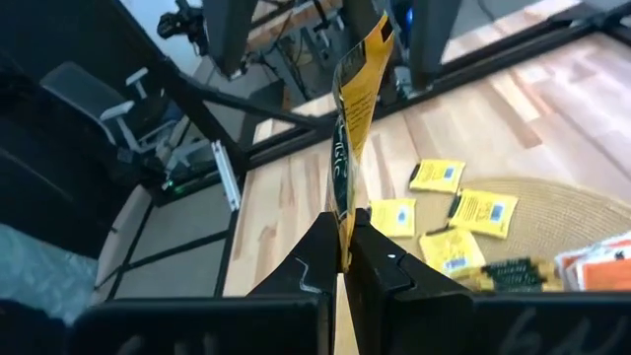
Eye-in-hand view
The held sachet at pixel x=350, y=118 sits nine centimetres from the camera.
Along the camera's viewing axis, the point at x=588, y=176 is thirty-nine centimetres out.
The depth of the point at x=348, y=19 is fifty-two centimetres.
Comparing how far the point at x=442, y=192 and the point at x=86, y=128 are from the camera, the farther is the point at x=86, y=128.
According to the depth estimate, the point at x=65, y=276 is two hundred two centimetres from the camera.
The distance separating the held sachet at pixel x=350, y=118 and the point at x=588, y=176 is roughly forty-five centimetres.
